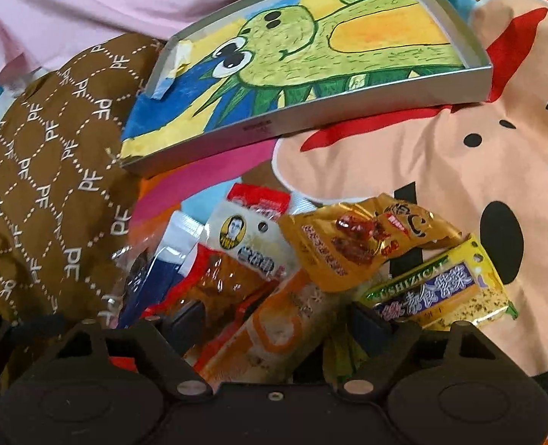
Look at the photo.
**If I'm looking through this camera, how far away is the point at x=229, y=213?
Options: 3.5 cm | 20.5 cm | 11.4 cm | 6.3 cm**
20.5 cm

**What's the straight distance from the point at x=386, y=243 over to the point at x=140, y=287?
Options: 30.1 cm | 52.6 cm | 91.8 cm | 17.3 cm**
17.3 cm

**Camera-to-point at x=367, y=339 range?
Options: 64.4 cm | 10.7 cm | 19.4 cm | 35.4 cm**
10.7 cm

**Estimate how far the point at x=329, y=360 lies from the point at x=229, y=213 in the physical scene.
Options: 17.8 cm | 5.7 cm | 12.2 cm | 8.3 cm**
12.2 cm

**Camera-to-point at x=140, y=287 range?
Options: 9.3 cm | 19.4 cm**
19.4 cm

**Estimate the distance from the camera to the point at x=504, y=336.
Options: 10.5 cm | 6.7 cm**
10.5 cm

**Estimate the distance that separates the point at x=367, y=339 and the point at x=375, y=298.
Options: 4.9 cm | 3.2 cm**
4.9 cm

